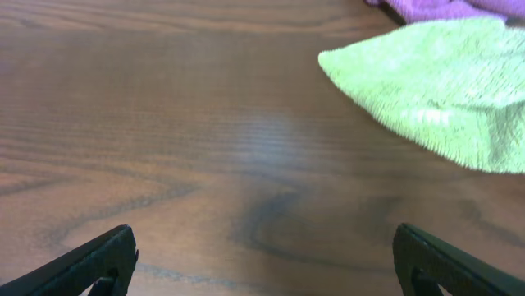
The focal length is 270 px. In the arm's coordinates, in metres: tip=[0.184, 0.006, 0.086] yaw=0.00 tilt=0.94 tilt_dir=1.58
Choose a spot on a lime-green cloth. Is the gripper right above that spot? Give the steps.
Lime-green cloth: pixel (432, 75)
Where the gripper would land: (262, 270)
Gap right in the image ≈ 0.141 m
Gap up in the image ≈ 0.143 m
Image right, in the arm's axes = (cos(yaw), sin(yaw)) = (cos(0.00), sin(0.00)) = (1.000, 0.000)
Image up, in the arm's axes = (-sin(yaw), cos(yaw)) = (0.000, 1.000)
Move = gap right * image right + gap up * image up = 0.141 * (1.000, 0.000) + 0.143 * (0.000, 1.000) = (0.141, 0.143) m
Target = tip + move = (0.184, 0.006) + (0.141, 0.143) = (0.325, 0.149) m
Distance to move = sqrt(0.141^2 + 0.143^2) = 0.201 m
Lined up (within 0.02 m)? 0.201 >= 0.02, so no
